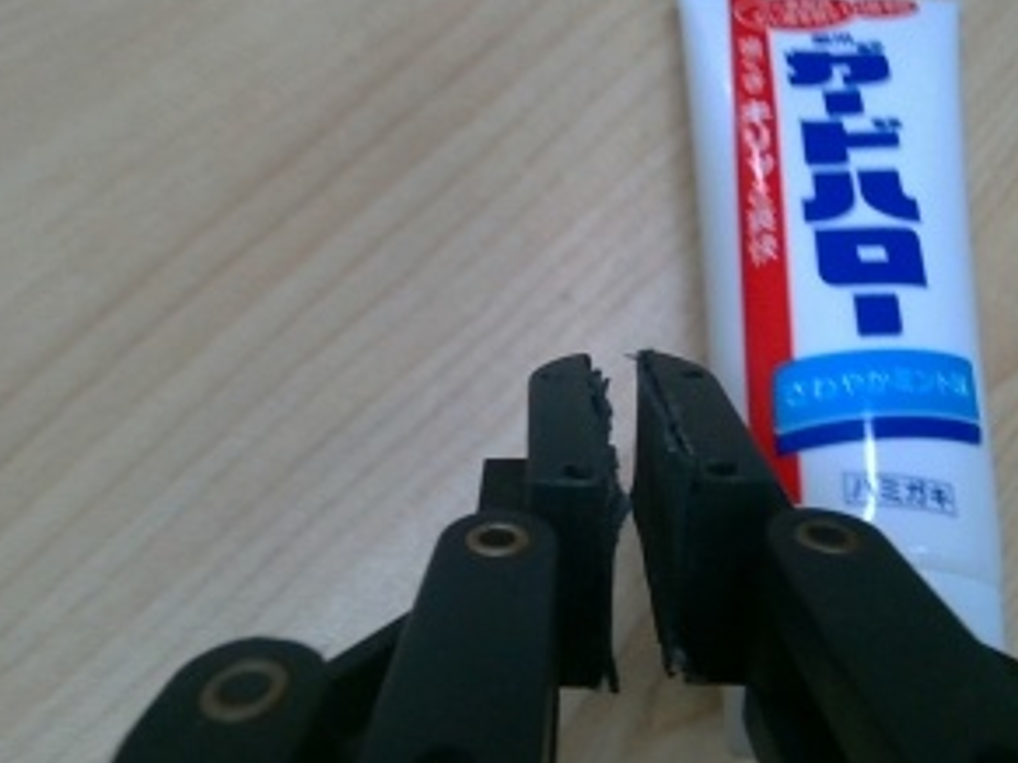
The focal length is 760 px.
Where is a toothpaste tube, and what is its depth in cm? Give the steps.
Pixel: (848, 365)
Opposite edges: (710, 325), (971, 304)
Apparent size = √((971 − 710)² + (325 − 304)²) = 262 px
Real size ≈ 4.1 cm
Depth = focal length × real size ÷ apparent size = 760 × 4.1 ÷ 262 = 11.9 cm
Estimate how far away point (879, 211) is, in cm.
12.5
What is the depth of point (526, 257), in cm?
15.5
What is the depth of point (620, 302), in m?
0.151
